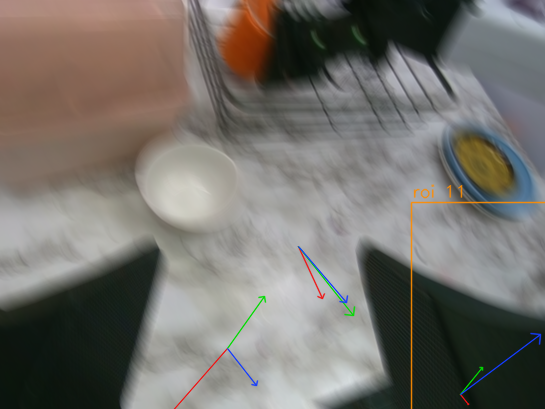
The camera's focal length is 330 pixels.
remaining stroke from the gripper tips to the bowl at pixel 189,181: 22 centimeters
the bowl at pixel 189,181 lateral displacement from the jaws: left by 10 centimeters
